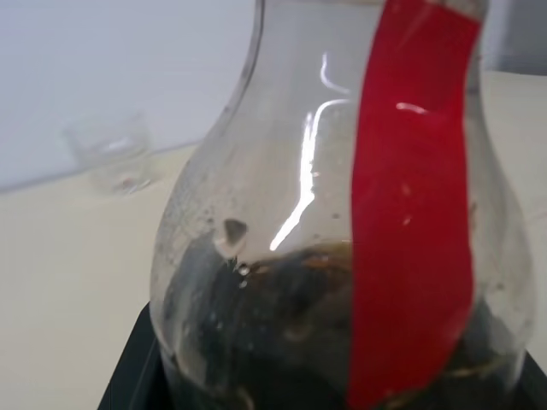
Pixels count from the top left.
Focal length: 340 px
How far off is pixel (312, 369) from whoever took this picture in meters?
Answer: Approximately 0.060 metres.
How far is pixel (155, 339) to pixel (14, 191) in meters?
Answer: My estimate is 0.470 metres.
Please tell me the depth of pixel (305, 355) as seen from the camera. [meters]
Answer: That's 0.066 metres.
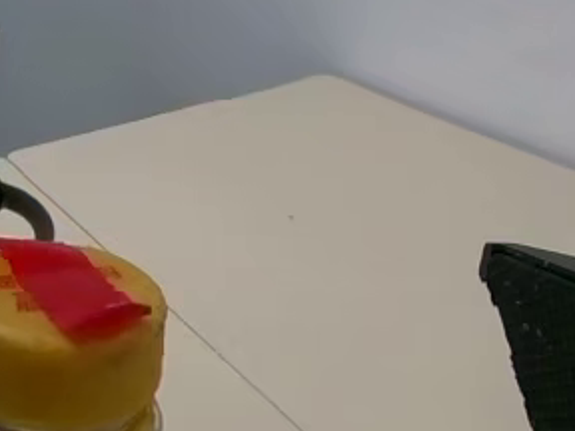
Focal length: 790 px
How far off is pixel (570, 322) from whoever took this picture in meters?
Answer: Approximately 0.090 metres.
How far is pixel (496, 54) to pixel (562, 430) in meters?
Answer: My estimate is 0.649 metres.
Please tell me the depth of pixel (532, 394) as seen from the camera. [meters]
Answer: That's 0.099 metres.
